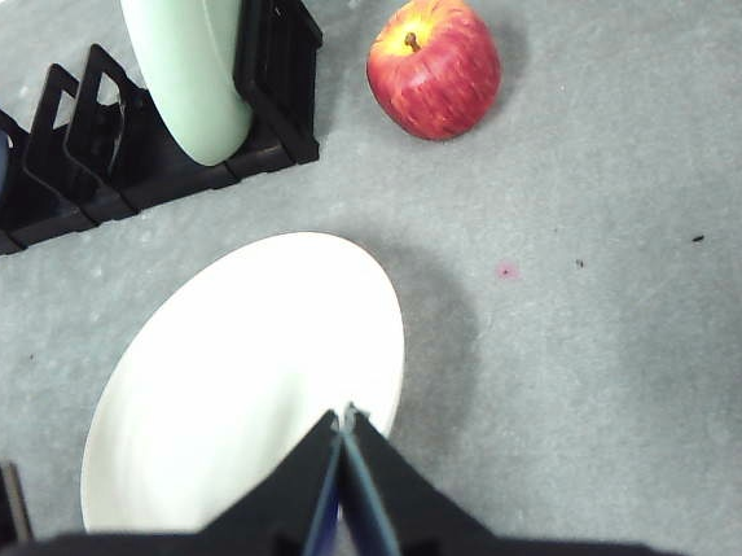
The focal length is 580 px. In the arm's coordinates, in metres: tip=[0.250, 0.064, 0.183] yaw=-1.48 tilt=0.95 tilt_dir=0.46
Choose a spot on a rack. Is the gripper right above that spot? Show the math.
Rack: pixel (121, 156)
Spot straight below the gripper: (511, 525)
Error right in the picture ≈ -0.271 m
Error up in the picture ≈ 0.295 m
Picture right, in the arm's axes = (cos(yaw), sin(yaw)) = (cos(-1.48), sin(-1.48)) = (0.091, -0.996)
Picture up, in the arm's axes = (-sin(yaw), cos(yaw)) = (0.996, 0.091)
Move = error right × picture right + error up × picture up = -0.271 × (0.091, -0.996) + 0.295 × (0.996, 0.091) = (0.269, 0.297) m
New position = tip + move = (0.250, 0.064) + (0.269, 0.297) = (0.519, 0.361) m
Distance to move = √(0.269² + 0.297²) = 0.401 m
Lined up (within 0.02 m)? 0.401 ≥ 0.02, so no
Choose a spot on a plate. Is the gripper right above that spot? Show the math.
Plate: pixel (250, 376)
Spot straight below the gripper: (511, 525)
Error right in the picture ≈ -0.149 m
Error up in the picture ≈ 0.095 m
Picture right, in the arm's axes = (cos(yaw), sin(yaw)) = (cos(-1.48), sin(-1.48)) = (0.091, -0.996)
Picture up, in the arm's axes = (-sin(yaw), cos(yaw)) = (0.996, 0.091)
Move = error right × picture right + error up × picture up = -0.149 × (0.091, -0.996) + 0.095 × (0.996, 0.091) = (0.081, 0.157) m
New position = tip + move = (0.250, 0.064) + (0.081, 0.157) = (0.331, 0.221) m
Distance to move = √(0.081² + 0.157²) = 0.177 m
Lined up (within 0.02 m)? 0.177 ≥ 0.02, so no
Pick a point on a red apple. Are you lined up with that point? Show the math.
Red apple: pixel (433, 68)
Spot straight below the gripper: (511, 525)
Error right in the picture ≈ 0.001 m
Error up in the picture ≈ 0.221 m
Picture right, in the arm's axes = (cos(yaw), sin(yaw)) = (cos(-1.48), sin(-1.48)) = (0.091, -0.996)
Picture up, in the arm's axes = (-sin(yaw), cos(yaw)) = (0.996, 0.091)
Move = error right × picture right + error up × picture up = 0.001 × (0.091, -0.996) + 0.221 × (0.996, 0.091) = (0.220, 0.019) m
New position = tip + move = (0.250, 0.064) + (0.220, 0.019) = (0.470, 0.083) m
Distance to move = √(0.220² + 0.019²) = 0.221 m
Lined up (within 0.02 m)? 0.221 ≥ 0.02, so no
